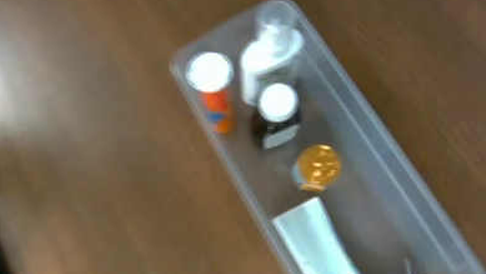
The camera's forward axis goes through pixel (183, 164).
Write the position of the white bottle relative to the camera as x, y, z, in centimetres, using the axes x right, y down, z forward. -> (7.9, -9.8, 37.4)
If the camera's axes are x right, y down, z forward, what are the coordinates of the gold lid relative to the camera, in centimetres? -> (13.3, -0.4, 39.9)
